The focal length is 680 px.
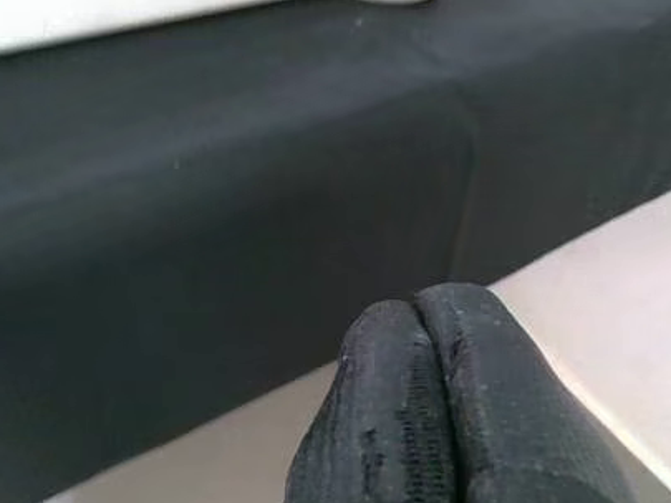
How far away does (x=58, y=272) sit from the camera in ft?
0.54

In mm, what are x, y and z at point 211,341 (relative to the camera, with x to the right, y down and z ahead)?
(-37, 27, 207)

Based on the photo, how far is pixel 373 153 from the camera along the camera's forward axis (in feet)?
0.66

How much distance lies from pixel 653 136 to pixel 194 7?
208 millimetres

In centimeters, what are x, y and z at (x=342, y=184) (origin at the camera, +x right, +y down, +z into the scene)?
(0.2, -1.9, 19.8)

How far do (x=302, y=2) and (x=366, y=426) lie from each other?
196mm

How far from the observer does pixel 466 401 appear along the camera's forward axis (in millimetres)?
67

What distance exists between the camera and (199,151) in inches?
6.98

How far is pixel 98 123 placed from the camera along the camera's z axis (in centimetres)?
17.9

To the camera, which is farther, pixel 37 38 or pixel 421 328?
pixel 37 38

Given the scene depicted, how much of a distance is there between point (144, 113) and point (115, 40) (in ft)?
0.11

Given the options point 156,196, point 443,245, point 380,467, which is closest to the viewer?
point 380,467

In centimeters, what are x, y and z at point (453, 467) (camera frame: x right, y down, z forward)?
(1.1, 2.0, 6.3)

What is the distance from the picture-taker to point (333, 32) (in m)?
0.22

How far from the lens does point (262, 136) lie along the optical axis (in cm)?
18.4

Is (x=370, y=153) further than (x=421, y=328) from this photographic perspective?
Yes

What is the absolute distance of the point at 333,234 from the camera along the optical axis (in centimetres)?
20.7

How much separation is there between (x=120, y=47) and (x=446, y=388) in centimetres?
16.6

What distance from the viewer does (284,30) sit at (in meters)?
0.22

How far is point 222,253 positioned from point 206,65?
0.185 ft

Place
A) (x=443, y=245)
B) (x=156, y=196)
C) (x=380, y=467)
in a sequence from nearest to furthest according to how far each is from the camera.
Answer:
1. (x=380, y=467)
2. (x=156, y=196)
3. (x=443, y=245)

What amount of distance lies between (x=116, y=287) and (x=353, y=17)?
0.395ft

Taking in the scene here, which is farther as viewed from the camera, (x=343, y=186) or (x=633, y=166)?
(x=633, y=166)
